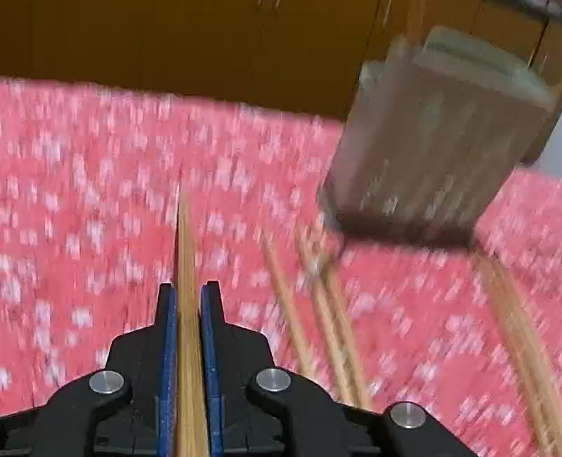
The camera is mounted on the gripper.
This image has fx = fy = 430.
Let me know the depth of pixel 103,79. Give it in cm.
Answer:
131.4 cm
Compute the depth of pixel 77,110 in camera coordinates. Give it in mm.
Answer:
342 mm
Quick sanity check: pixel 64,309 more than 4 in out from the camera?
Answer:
Yes
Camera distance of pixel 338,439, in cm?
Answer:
6.5 cm
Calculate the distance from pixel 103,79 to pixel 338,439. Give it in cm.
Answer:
148.5 cm
